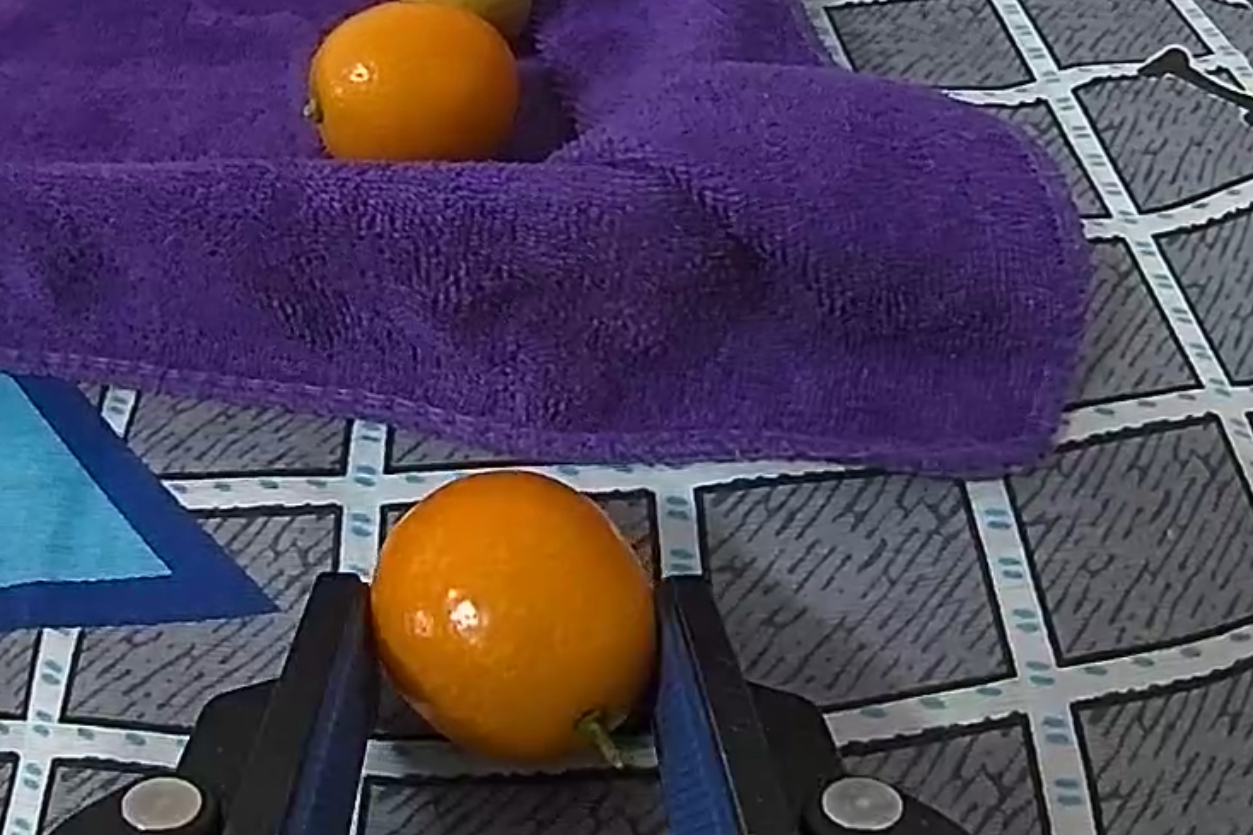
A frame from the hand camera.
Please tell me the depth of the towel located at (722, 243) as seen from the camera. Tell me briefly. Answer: In this image, the depth of the towel located at (722, 243) is roughly 4.9 in.
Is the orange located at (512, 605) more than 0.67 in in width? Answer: yes
